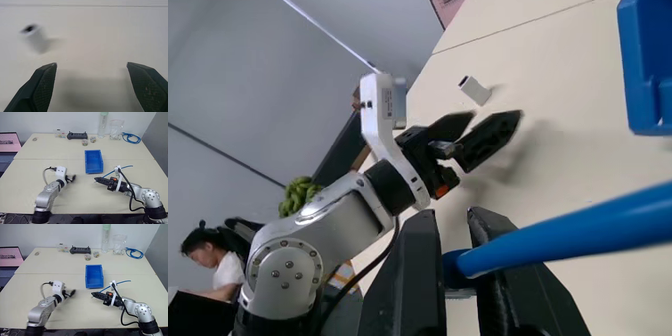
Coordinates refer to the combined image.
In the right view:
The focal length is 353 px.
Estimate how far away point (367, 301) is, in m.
0.065
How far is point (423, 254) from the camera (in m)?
0.071
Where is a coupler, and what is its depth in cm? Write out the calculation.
Position in the image: (475, 89)
Edges: (461, 79), (487, 99)
Span in pixels = √((487 - 461)² + (99 - 79)²) = 33 px
Physical span ≈ 3.7 cm
Distance = focal length × physical span / span in pixels = 353 × 3.7 / 33 = 39.6 cm
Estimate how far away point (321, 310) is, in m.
0.314
